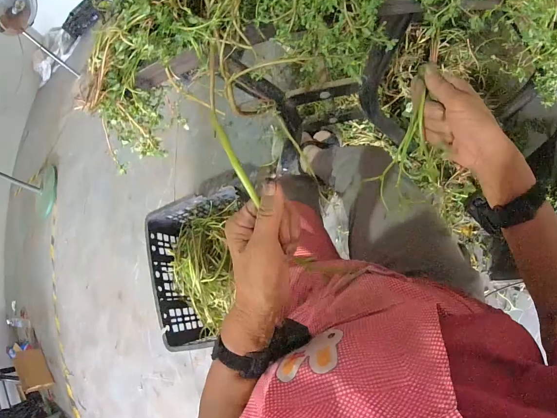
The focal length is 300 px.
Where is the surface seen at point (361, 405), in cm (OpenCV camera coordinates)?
(5.2, 14.2, 17.6)

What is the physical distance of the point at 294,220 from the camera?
275 mm

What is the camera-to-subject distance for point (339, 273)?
0.41 m

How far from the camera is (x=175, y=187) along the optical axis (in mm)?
1322

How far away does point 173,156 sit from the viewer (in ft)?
4.38

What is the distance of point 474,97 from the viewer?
0.23 meters

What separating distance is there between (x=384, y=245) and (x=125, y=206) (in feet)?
4.52

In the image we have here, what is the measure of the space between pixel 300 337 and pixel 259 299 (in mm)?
100

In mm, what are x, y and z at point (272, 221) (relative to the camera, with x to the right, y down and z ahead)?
(-5, 10, 241)

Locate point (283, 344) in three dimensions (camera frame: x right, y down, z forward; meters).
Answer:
(0.001, 0.142, 0.296)

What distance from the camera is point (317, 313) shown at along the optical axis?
0.35 m

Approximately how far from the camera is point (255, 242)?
24.3 cm

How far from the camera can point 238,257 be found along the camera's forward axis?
25.6 centimetres

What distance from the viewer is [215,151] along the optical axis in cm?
130.8

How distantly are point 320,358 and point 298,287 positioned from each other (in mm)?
187

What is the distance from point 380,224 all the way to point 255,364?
29.7cm
